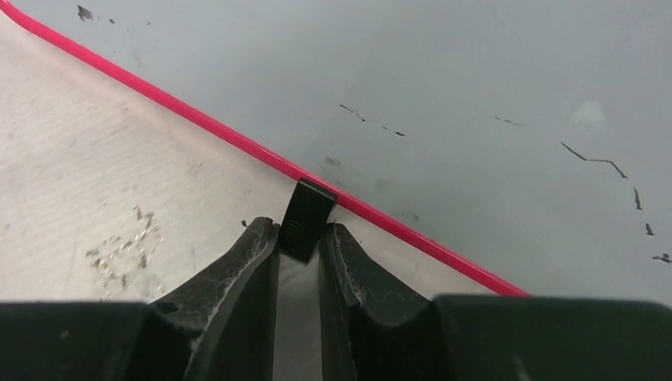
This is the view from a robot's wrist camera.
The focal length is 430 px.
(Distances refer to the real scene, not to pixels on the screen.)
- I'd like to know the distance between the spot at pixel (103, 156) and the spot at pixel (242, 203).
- Roughly 5.6 centimeters.
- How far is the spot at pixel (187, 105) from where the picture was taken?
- Roughly 16.4 centimeters.
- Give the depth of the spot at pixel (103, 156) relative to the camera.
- Roughly 15.3 centimeters.
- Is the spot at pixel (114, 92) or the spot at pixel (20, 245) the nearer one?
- The spot at pixel (20, 245).
